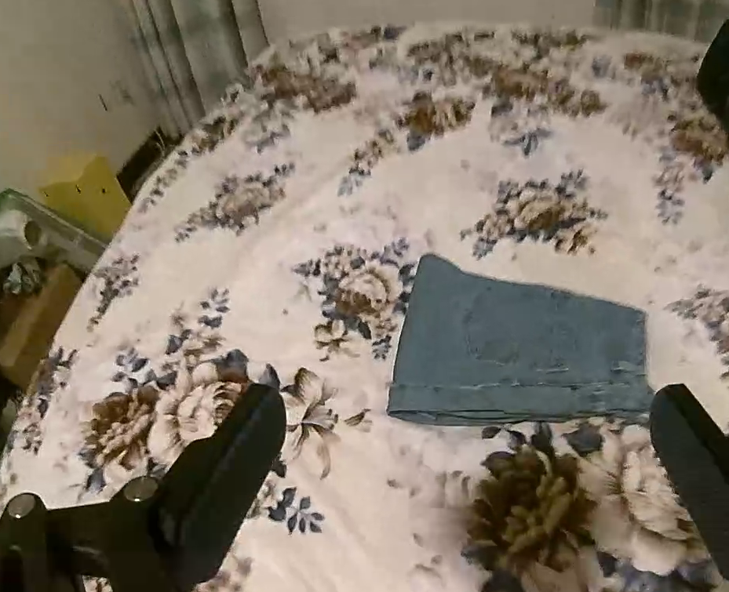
- Pixel (x=635, y=235) closer than the jeans at (x=520, y=361)?
- No.
- Let me know the depth of pixel (x=407, y=536).
- 39.8 cm.
- The floral bedspread at (x=383, y=542) is how far from the camera?
- 39.7 cm.
- What's the straight distance from the jeans at (x=520, y=361) over to the floral bedspread at (x=383, y=542)?
- 21.9 cm.
- what depth is pixel (x=195, y=361) at
- 56.2 cm.
- Pixel (x=512, y=405) is less than 30 cm from camera, true?
- No.
- Along the viewing direction, how far away is pixel (x=697, y=267)?
- 51.0 cm.
